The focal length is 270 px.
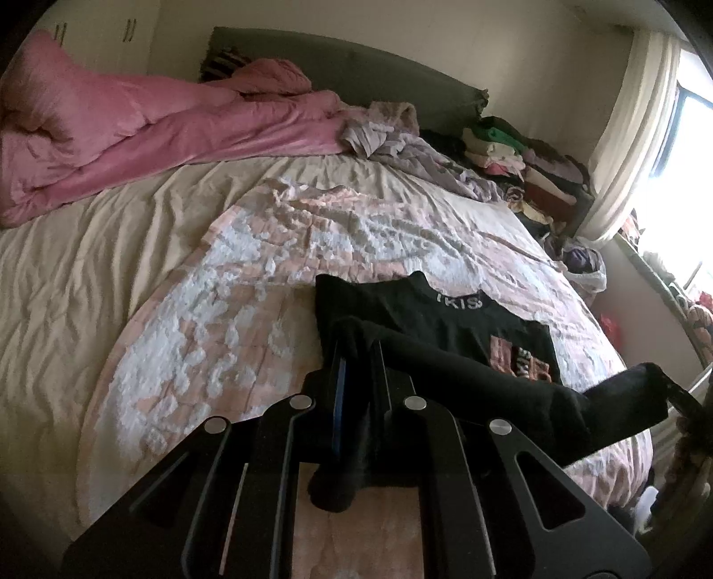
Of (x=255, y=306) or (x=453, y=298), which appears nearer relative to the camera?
(x=255, y=306)

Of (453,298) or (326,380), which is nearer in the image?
(326,380)

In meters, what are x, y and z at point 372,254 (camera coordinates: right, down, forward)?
(0.026, -0.047, 0.443)

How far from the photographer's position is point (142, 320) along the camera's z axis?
8.66 inches

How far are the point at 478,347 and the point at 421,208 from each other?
46.1 centimetres

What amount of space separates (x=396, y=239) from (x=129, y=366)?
0.459m

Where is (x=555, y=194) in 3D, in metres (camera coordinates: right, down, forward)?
(1.362, -0.609, 1.444)

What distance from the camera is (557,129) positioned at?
1798 millimetres

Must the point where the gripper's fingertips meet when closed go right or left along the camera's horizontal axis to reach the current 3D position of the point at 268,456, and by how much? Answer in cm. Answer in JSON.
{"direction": "left", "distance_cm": 2.0}

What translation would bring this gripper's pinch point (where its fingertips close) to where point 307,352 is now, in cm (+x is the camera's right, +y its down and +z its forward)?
(-4.9, 3.4, 13.7)

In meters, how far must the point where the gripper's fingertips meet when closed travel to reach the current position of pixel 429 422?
0.068

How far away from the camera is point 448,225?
66.6 centimetres

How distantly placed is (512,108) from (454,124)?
0.741 meters

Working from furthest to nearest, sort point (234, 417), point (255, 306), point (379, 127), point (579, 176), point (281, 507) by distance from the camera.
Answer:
point (579, 176) > point (379, 127) > point (255, 306) > point (234, 417) > point (281, 507)

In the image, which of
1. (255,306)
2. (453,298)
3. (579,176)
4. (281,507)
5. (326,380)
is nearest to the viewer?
(281,507)

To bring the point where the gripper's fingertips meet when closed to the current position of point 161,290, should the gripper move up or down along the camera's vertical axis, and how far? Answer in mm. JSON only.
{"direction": "up", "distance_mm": 27}

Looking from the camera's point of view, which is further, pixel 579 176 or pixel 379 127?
pixel 579 176

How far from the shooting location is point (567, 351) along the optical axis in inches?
15.94

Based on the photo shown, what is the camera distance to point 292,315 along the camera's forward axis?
29.5cm

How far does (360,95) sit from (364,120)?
885 millimetres

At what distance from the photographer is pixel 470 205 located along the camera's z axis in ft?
2.949

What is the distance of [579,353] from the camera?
1.349 ft

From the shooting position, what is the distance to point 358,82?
57.93 inches

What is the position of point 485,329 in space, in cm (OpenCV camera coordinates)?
(18.5, 6.5, 35.7)

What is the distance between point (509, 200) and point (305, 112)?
1.314m

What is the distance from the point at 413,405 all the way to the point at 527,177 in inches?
75.67

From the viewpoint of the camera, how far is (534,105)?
170.2 cm
